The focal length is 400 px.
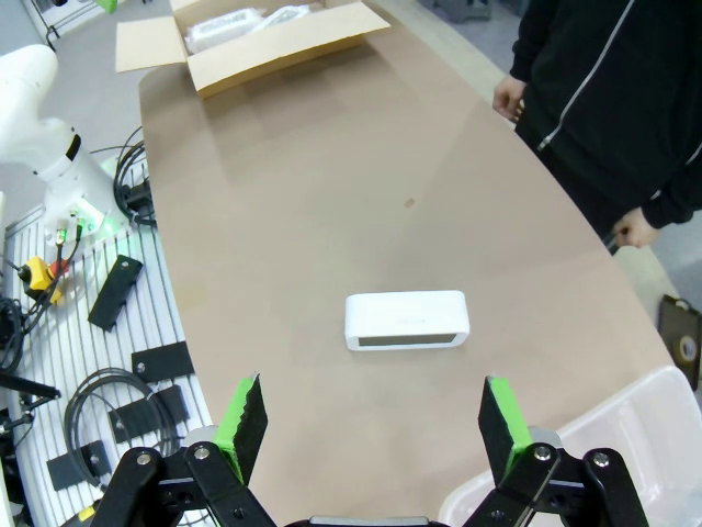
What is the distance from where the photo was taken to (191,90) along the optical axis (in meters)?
0.706

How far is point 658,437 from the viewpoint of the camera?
375 millimetres

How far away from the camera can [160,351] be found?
62.1 centimetres

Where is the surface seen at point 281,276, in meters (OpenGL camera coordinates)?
(-0.092, -0.005, -0.521)

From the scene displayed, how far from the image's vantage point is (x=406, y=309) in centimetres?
41.9

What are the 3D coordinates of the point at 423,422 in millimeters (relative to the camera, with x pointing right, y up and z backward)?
(84, -173, -435)

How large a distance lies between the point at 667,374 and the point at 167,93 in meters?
0.961

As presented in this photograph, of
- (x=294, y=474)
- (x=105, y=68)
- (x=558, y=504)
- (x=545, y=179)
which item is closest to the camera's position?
(x=558, y=504)

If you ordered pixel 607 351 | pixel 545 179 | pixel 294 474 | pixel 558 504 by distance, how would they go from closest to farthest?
pixel 558 504 → pixel 294 474 → pixel 607 351 → pixel 545 179

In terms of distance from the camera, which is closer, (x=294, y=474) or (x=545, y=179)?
(x=294, y=474)

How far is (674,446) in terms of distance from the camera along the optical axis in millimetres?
346

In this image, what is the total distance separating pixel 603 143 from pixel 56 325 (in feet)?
3.571

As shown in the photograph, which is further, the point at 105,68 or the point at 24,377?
the point at 105,68

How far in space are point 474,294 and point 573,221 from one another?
0.699 ft

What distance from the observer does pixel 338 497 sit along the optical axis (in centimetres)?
40.1

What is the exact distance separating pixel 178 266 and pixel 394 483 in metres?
0.408

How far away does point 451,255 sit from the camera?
1.719ft

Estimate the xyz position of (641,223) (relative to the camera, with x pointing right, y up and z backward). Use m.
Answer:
(0.550, 0.093, -0.610)

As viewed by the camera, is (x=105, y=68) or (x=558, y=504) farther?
(x=105, y=68)

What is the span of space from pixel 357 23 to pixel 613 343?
25.54 inches

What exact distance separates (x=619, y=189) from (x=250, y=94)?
70.1 centimetres

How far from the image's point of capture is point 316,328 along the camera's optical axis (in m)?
0.489

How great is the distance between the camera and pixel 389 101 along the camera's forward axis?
0.655 metres
